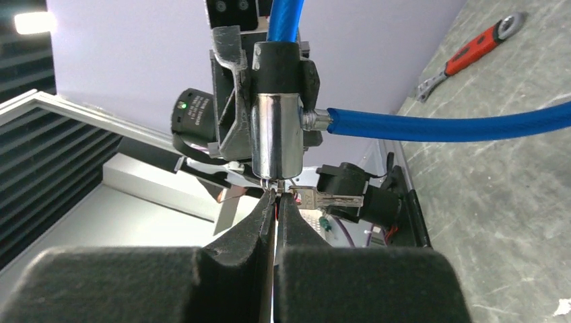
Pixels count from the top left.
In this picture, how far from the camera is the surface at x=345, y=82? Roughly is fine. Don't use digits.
sixty-eight centimetres

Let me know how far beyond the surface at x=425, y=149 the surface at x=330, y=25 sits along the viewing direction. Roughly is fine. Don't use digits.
twelve centimetres

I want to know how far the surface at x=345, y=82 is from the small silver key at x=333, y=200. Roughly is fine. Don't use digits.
thirty-four centimetres

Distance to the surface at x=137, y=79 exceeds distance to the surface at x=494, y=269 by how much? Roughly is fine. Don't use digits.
forty-five centimetres

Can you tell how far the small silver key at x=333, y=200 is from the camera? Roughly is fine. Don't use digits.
forty-five centimetres

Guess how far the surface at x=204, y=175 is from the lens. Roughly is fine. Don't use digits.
fifty-six centimetres

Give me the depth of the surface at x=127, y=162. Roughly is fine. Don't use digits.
three hundred forty-six centimetres

